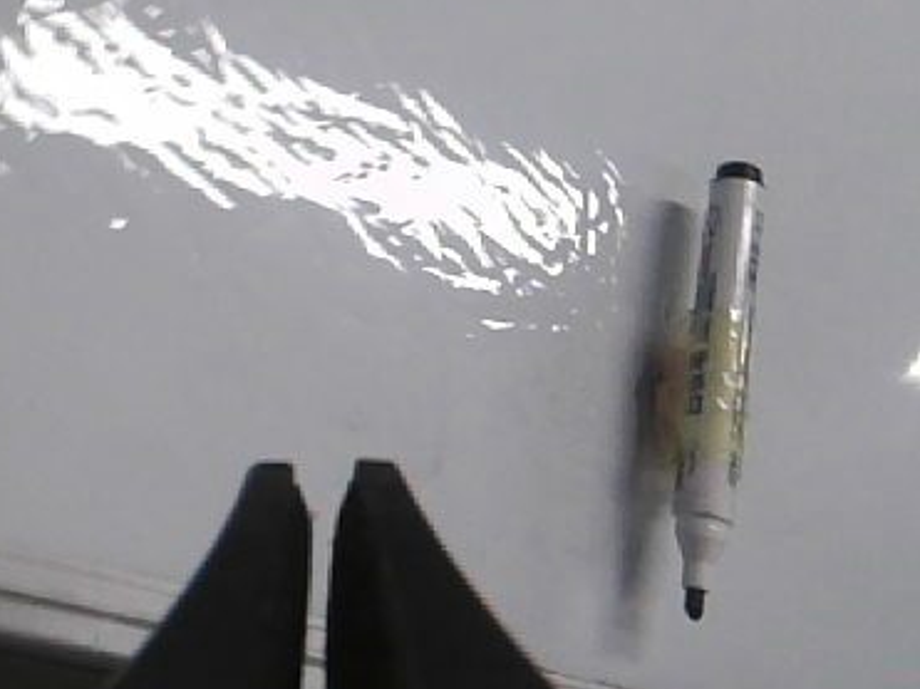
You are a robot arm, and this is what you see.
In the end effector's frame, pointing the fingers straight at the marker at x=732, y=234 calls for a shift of 11.9 centimetres right and 5.9 centimetres down.
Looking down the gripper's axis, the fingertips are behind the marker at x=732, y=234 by 22.7 centimetres.
